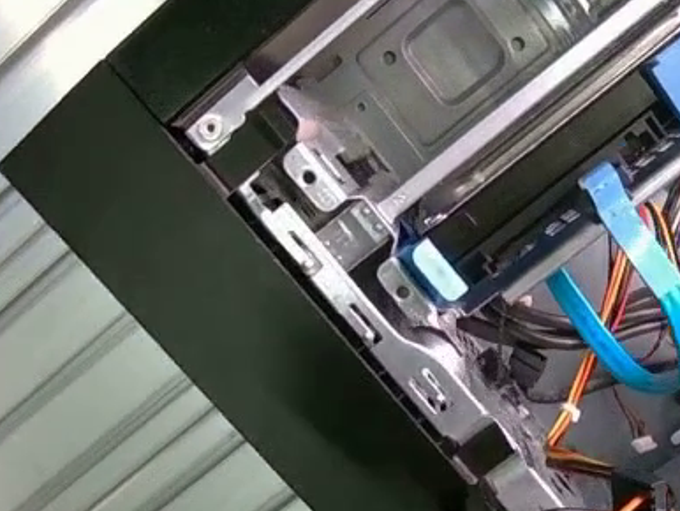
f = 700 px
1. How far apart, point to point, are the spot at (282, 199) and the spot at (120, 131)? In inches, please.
1.5
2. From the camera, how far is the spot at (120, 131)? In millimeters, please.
159
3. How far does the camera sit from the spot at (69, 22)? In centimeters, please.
33.2
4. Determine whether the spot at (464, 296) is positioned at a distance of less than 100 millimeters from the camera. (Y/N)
N
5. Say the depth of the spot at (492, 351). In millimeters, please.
274
